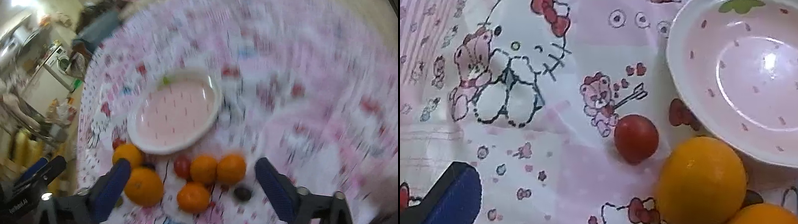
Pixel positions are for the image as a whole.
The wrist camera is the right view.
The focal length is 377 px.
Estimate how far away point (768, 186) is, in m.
0.26
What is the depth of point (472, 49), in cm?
28.3
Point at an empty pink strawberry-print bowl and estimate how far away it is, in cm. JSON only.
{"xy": [773, 74], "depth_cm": 32.6}
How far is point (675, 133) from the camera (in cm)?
27.6
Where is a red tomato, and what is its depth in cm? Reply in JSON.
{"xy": [636, 138], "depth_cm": 25.3}
